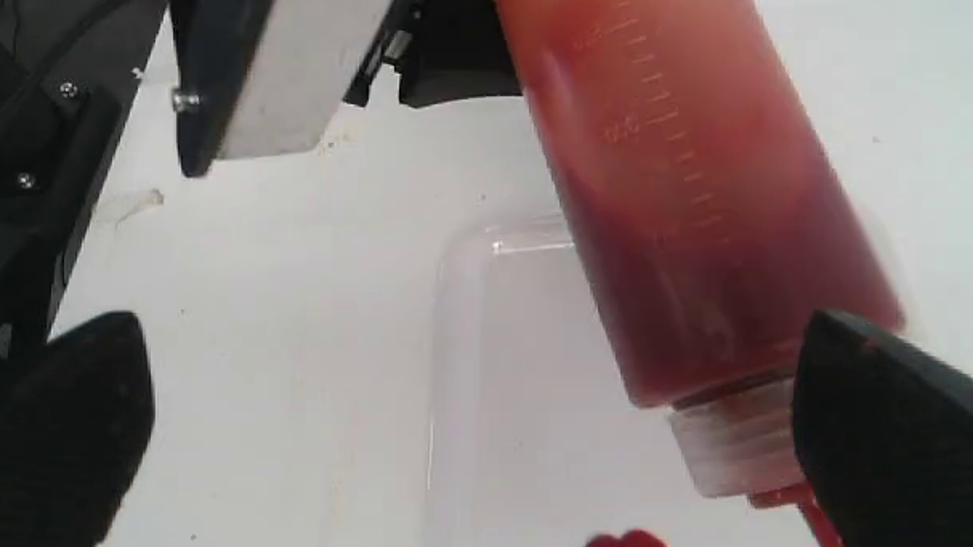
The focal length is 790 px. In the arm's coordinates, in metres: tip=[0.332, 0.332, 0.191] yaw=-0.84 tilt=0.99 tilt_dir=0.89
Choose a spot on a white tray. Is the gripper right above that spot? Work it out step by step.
White tray: at (547, 461)
Spot straight below the gripper: below the picture
Gap right in the picture ≈ -0.009 m
Gap up in the picture ≈ 0.052 m
Picture right, in the arm's axes = (cos(yaw), sin(yaw)) = (cos(-0.84), sin(-0.84)) = (0.667, -0.745)
Picture up, in the arm's axes = (-sin(yaw), cos(yaw)) = (0.745, 0.667)
Move = gap right × picture right + gap up × picture up = -0.009 × (0.667, -0.745) + 0.052 × (0.745, 0.667) = (0.033, 0.041) m
New position = tip + move = (0.332, 0.332) + (0.033, 0.041) = (0.365, 0.373) m
Length of the move = √(0.033² + 0.041²) = 0.053 m
Lined up (within 0.02 m)? 0.053 ≥ 0.02, so no
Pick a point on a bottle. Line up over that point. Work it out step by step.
Bottle: at (714, 226)
Spot straight below the gripper: below the picture
Gap right in the picture ≈ 0.043 m
Gap up in the picture ≈ 0.036 m
Picture right, in the arm's axes = (cos(yaw), sin(yaw)) = (cos(-0.84), sin(-0.84)) = (0.667, -0.745)
Picture up, in the arm's axes = (-sin(yaw), cos(yaw)) = (0.745, 0.667)
Move = gap right × picture right + gap up × picture up = 0.043 × (0.667, -0.745) + 0.036 × (0.745, 0.667) = (0.056, -0.008) m
New position = tip + move = (0.332, 0.332) + (0.056, -0.008) = (0.388, 0.324) m
Length of the move = √(0.056² + (-0.008)²) = 0.057 m
Lined up before the move (within 0.02 m)? 0.057 ≥ 0.02, so no
